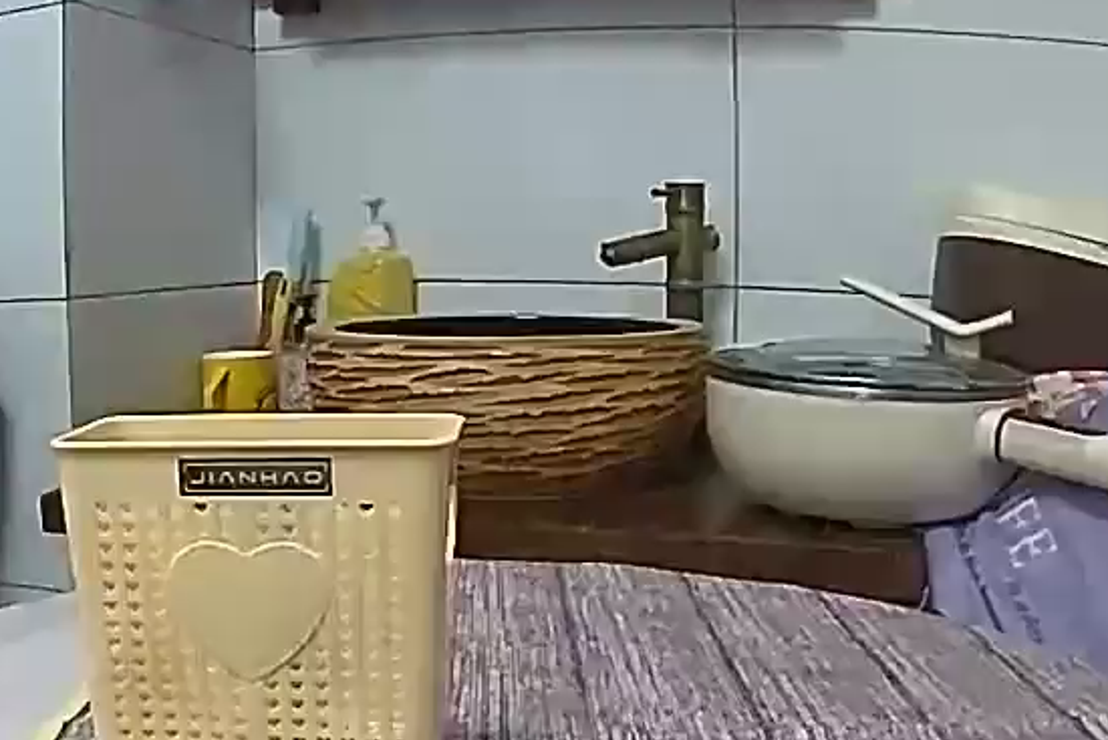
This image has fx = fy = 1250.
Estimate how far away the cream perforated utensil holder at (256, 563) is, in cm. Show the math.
True span ~ 13.0 cm
Opposite edges: (85, 635), (448, 635)
Span in the image = 448 - 85 = 363 px
Depth = focal length * true span / span in the image = 1250 * 13.0 / 363 = 44.8 cm
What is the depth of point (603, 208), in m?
1.362
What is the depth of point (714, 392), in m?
1.000
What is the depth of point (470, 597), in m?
0.775
